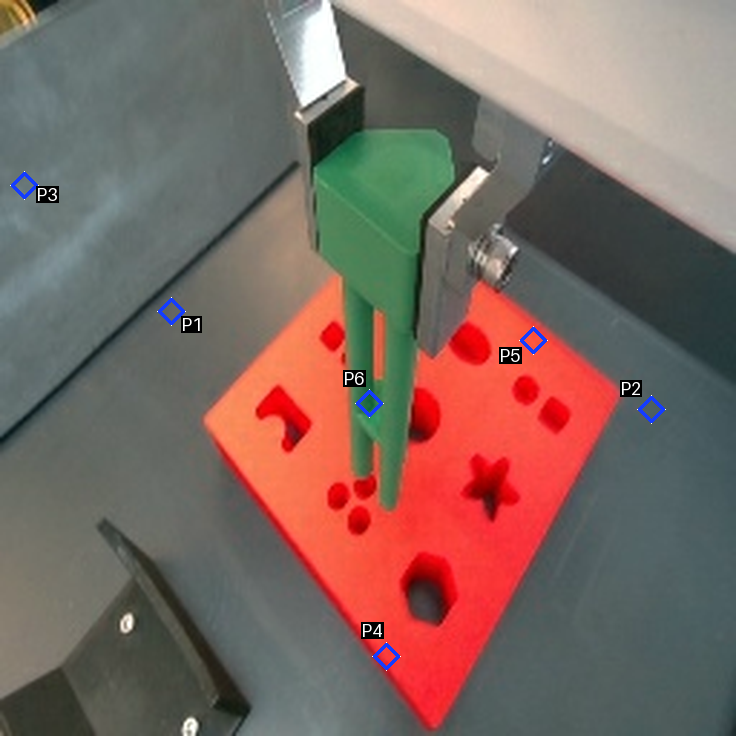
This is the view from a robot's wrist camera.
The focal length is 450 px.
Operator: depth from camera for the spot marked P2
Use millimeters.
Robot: 386 millimetres
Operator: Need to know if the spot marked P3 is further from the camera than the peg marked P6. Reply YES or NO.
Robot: YES
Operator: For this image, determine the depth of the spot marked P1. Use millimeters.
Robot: 448 millimetres
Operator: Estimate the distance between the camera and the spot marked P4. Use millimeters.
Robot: 270 millimetres
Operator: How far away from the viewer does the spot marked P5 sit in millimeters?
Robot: 361 millimetres
